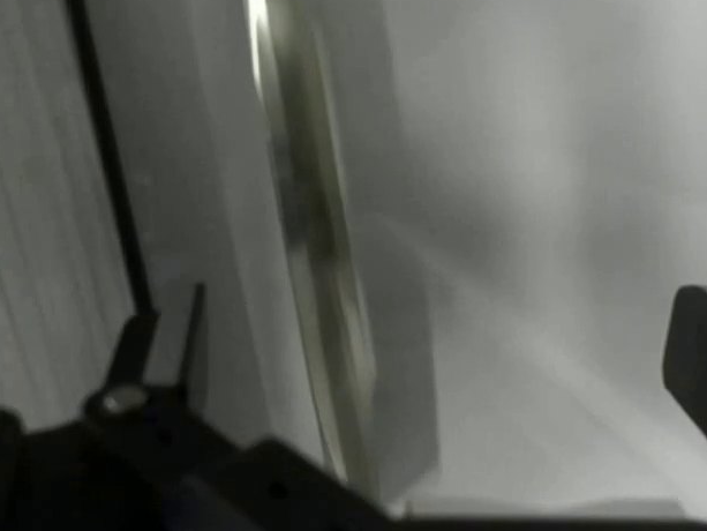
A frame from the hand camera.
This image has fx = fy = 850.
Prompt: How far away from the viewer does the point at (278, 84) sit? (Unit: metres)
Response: The depth is 0.174 m.

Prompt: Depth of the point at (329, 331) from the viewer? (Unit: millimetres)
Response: It's about 192 mm away.

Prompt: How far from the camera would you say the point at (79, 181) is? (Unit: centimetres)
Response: It's roughly 16.5 cm from the lens.

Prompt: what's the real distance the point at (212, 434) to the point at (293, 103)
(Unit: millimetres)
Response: About 87 mm.

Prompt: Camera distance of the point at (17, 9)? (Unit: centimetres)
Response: Somewhere near 15.4 cm.

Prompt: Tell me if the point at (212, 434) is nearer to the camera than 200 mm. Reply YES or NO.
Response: YES

